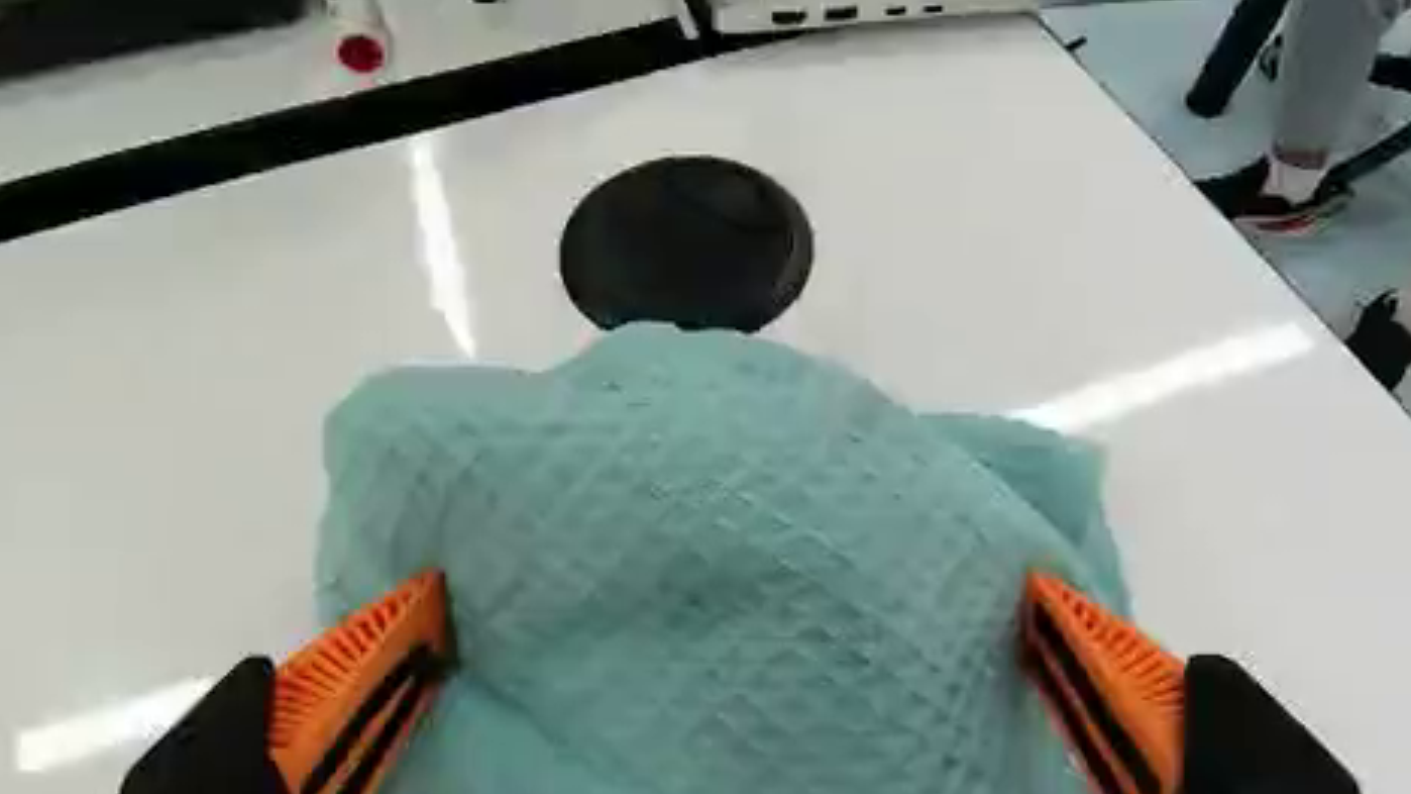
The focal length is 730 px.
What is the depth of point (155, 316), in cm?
24.8
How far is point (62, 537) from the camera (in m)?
0.21
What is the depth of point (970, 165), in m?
0.28
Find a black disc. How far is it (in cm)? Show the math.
Pixel: (688, 240)
Edge pixels: (564, 238), (809, 248)
Size in the image = sqrt((809 - 564)**2 + (248 - 238)**2) = 245 px
Physical size ~ 8.8 cm
Depth = focal length * physical size / size in the image = 730 * 8.8 / 245 = 26.2 cm
